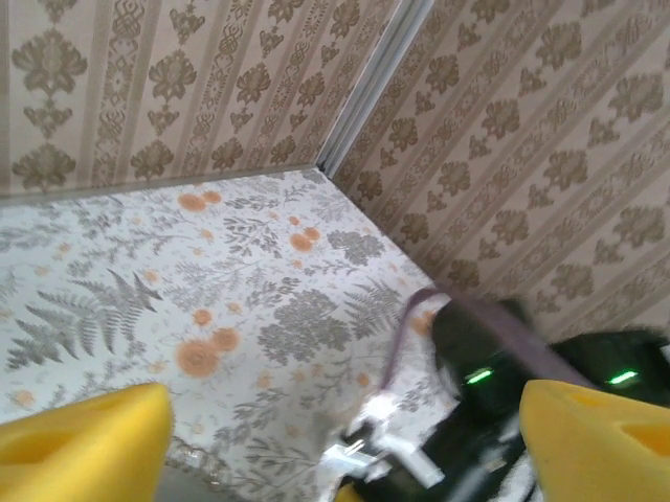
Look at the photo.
depth diff the surface at [560, 94] - the surface at [432, 456] (m) = 0.38
the surface at [507, 50] distance to camera (m) = 0.69
viewer distance to the surface at [238, 452] (m) = 0.40
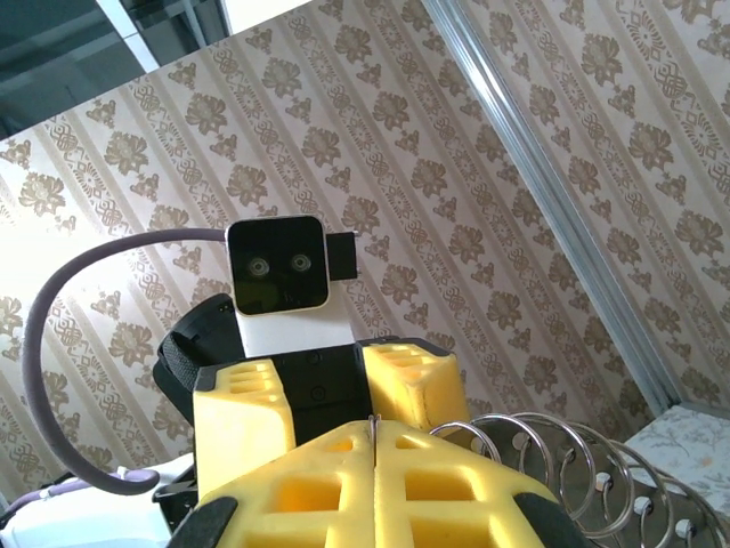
depth diff the surface at [120, 66] - the surface at [540, 37] (m) = 2.02
the surface at [638, 31] distance to camera (m) = 0.53
viewer distance to the surface at [443, 86] (m) = 0.81
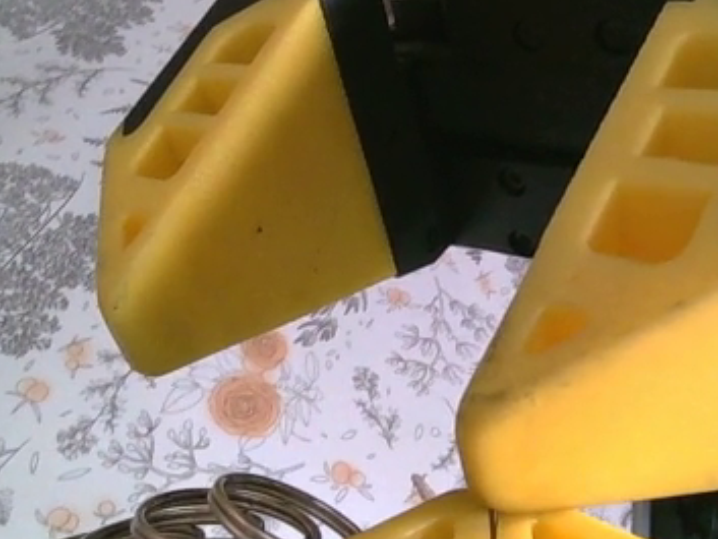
depth diff the surface at [507, 106] - the surface at [405, 521] (m) = 0.06
the surface at [186, 485] distance to camera (m) = 0.42
viewer distance to the surface at [672, 47] (m) = 0.09
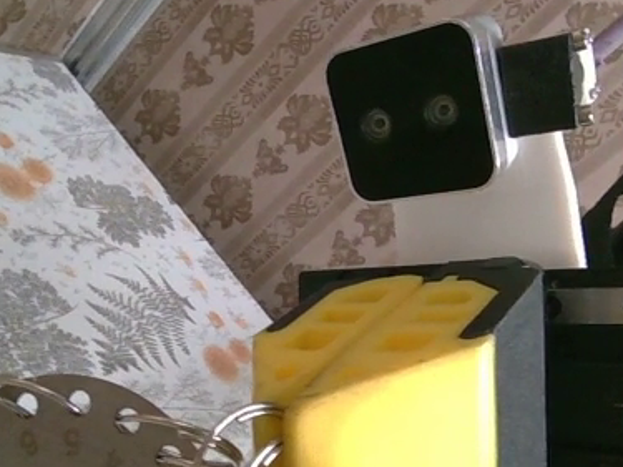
depth diff the surface at [424, 128] - the surface at [386, 424] (m) = 0.07
the surface at [148, 50] distance to camera (m) = 0.81
viewer distance to the surface at [70, 359] (m) = 0.45
